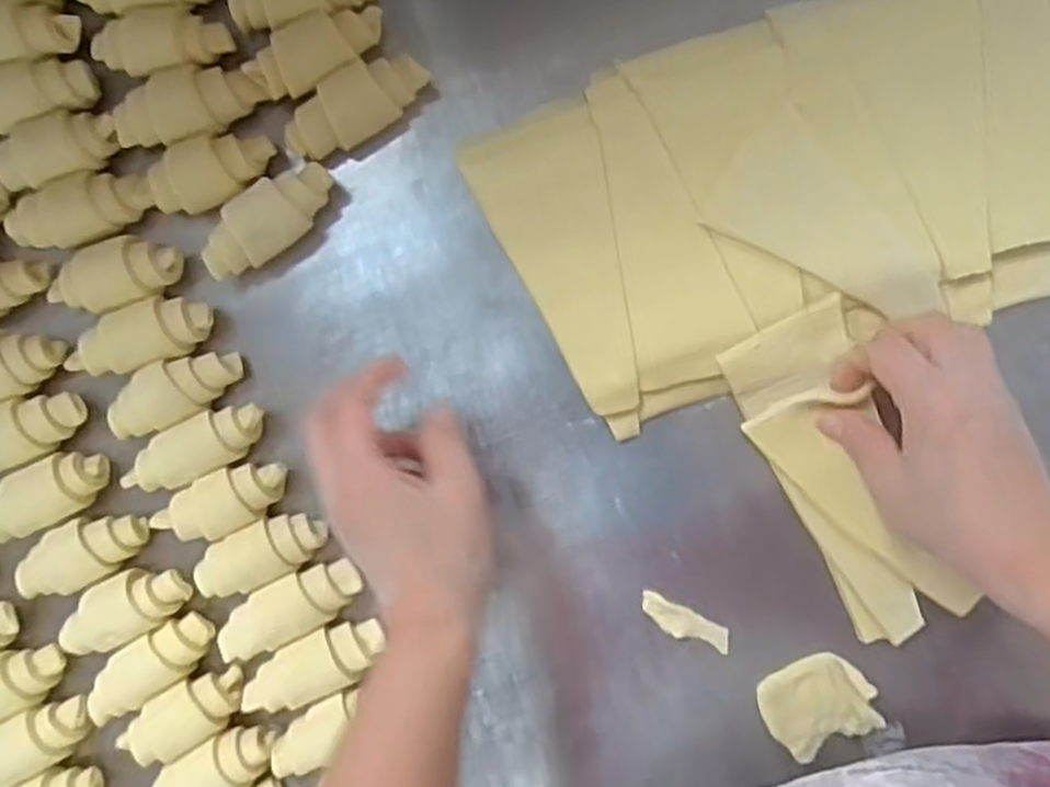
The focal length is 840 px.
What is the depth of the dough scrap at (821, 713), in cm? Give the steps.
Edges: (771, 735), (874, 686)
Actual size ~ 6.3 cm
Size in the image = sqrt((874 - 771)**2 + (735 - 686)**2) = 114 px
Depth = focal length * actual size / size in the image = 840 * 6.3 / 114 = 46.4 cm
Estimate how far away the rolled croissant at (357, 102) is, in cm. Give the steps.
Edges: (287, 148), (421, 65)
Actual size ~ 8.6 cm
Size in the image = sqrt((421 - 287)**2 + (148 - 65)**2) = 158 px
Depth = focal length * actual size / size in the image = 840 * 8.6 / 158 = 45.7 cm
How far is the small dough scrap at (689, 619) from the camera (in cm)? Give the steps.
Edges: (641, 603), (728, 645)
Actual size ~ 5.4 cm
Size in the image = sqrt((728 - 641)**2 + (645 - 603)**2) = 97 px
Depth = focal length * actual size / size in the image = 840 * 5.4 / 97 = 46.8 cm
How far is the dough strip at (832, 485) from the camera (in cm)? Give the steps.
Edges: (791, 315), (907, 639)
Actual size ~ 18.3 cm
Size in the image = sqrt((907 - 791)**2 + (639 - 315)**2) = 344 px
Depth = focal length * actual size / size in the image = 840 * 18.3 / 344 = 44.7 cm
